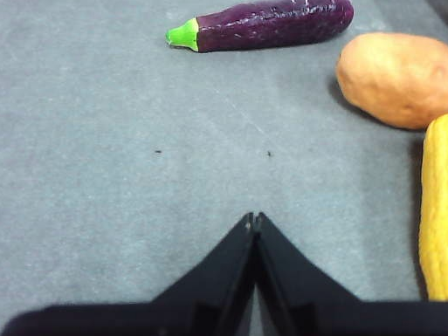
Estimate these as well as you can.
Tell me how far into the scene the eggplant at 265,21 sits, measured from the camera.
Approx. 34.1cm.
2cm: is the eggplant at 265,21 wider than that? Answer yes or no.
Yes.
